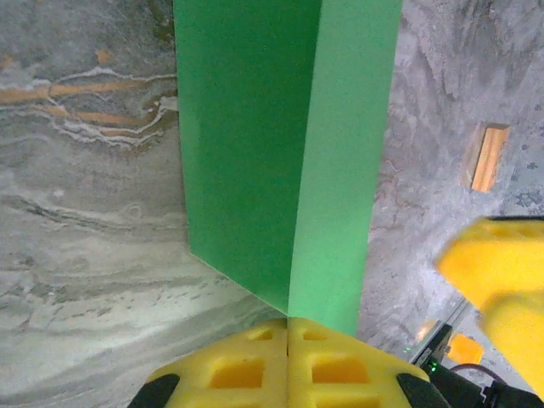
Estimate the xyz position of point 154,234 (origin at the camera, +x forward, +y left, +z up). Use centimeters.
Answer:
(9.0, 3.0, -0.8)

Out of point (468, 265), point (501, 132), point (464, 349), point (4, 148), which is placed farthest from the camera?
point (464, 349)

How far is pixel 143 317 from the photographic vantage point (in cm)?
9.5

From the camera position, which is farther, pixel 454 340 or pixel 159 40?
pixel 454 340

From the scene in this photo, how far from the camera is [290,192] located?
0.069m

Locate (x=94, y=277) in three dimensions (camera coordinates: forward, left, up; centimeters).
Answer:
(8.1, 4.1, -1.7)

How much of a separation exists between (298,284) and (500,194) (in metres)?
0.513

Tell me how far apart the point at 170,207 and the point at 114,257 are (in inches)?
0.71

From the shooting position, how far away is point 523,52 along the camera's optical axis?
0.326 m

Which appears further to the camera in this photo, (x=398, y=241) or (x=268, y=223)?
(x=398, y=241)

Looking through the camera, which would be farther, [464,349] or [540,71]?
[464,349]

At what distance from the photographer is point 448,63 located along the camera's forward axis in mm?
199

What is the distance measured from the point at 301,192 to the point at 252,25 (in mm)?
32

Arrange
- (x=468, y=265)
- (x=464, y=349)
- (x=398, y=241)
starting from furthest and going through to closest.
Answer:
(x=464, y=349) → (x=398, y=241) → (x=468, y=265)

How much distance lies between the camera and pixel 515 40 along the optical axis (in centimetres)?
29.1

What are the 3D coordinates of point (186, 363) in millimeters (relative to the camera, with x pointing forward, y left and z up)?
(68, 17, -31)

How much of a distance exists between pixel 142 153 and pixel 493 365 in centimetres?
77.3

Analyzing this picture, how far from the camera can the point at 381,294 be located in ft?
0.770

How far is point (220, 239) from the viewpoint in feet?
0.282

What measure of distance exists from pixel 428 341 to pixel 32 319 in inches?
17.66

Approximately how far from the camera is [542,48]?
0.386 metres

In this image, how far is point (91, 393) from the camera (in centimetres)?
9.0

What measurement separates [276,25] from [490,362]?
0.775 m
